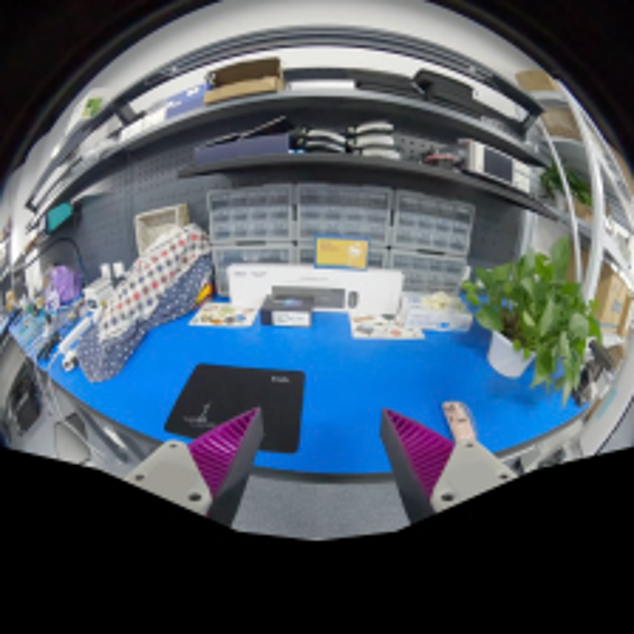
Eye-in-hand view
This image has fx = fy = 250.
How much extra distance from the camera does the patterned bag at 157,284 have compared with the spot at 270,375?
5.1 inches

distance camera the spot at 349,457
13.9 inches

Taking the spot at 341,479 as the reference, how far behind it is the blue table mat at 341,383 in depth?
6.9 inches

